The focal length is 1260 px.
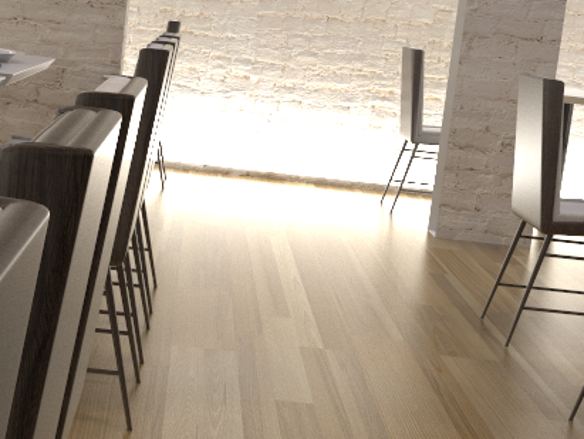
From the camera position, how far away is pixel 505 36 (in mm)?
6142

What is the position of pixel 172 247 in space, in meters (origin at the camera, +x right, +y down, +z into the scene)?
(-0.50, 0.12, 5.23)

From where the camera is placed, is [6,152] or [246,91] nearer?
[6,152]

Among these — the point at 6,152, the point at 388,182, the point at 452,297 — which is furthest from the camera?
the point at 388,182

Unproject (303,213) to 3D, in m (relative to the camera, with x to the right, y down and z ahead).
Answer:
(0.06, -0.03, 6.53)

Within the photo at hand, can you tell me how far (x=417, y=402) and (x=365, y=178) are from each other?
4296mm

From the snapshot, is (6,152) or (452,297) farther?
(452,297)

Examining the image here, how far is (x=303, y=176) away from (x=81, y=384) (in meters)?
5.91

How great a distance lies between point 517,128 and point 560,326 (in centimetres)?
76

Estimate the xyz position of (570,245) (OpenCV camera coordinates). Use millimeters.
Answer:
(1442, 131, 6565)

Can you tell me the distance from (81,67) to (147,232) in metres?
1.85

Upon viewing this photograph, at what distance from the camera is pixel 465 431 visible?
3.31m

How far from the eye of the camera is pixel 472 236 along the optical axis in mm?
6303

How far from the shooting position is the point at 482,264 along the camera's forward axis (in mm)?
5702

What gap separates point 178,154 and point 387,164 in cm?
128

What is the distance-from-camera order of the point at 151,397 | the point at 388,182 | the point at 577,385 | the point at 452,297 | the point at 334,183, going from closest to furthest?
the point at 151,397
the point at 577,385
the point at 452,297
the point at 388,182
the point at 334,183

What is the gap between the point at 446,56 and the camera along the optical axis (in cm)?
764

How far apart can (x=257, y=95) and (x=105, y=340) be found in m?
4.03

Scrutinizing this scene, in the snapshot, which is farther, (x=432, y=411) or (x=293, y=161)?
(x=293, y=161)

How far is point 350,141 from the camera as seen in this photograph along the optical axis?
303 inches

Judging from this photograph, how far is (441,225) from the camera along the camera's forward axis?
628 cm

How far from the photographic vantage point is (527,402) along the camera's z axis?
11.9ft

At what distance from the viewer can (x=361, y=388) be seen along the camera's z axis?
3574 mm
